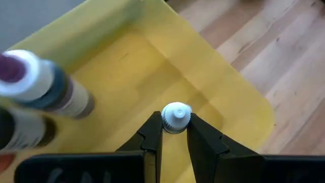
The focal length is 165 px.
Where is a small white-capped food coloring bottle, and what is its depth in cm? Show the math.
Location: (176, 117)
Edge pixels: (176, 102), (176, 133)
Size in pixels = 133 - 102 = 31 px
True size ≈ 1.9 cm
Depth = focal length × true size / size in pixels = 165 × 1.9 / 31 = 10.1 cm
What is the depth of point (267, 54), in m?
0.229
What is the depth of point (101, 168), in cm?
3.5
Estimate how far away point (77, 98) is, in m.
0.137
